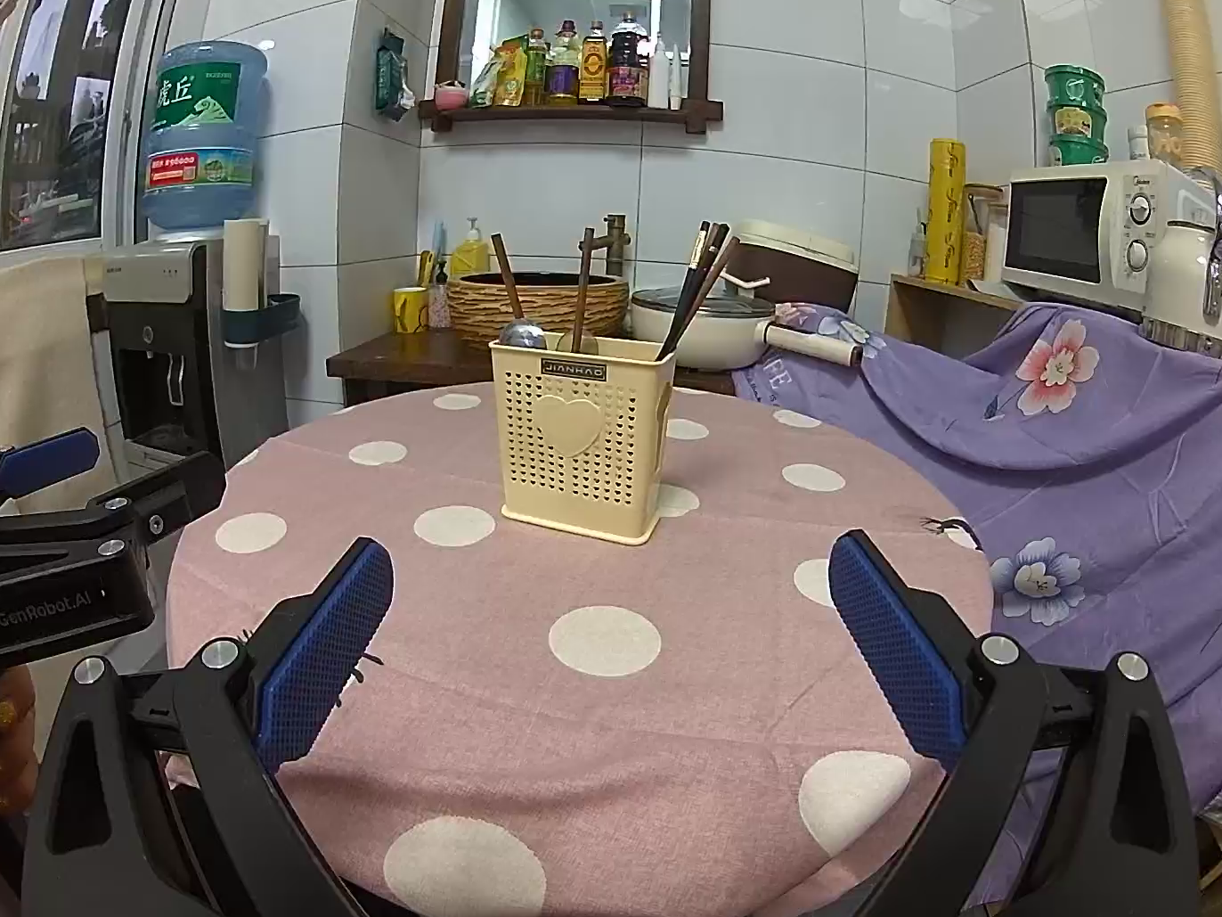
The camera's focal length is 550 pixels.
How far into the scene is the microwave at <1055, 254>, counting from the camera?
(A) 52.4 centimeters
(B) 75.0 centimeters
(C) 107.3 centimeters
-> (B)
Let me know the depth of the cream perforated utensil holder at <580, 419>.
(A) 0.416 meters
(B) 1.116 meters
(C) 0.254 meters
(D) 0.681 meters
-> (A)
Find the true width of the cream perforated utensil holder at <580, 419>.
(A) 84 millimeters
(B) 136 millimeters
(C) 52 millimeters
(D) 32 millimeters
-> (B)
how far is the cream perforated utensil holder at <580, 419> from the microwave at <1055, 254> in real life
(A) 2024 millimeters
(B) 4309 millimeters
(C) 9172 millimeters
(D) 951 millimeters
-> (D)
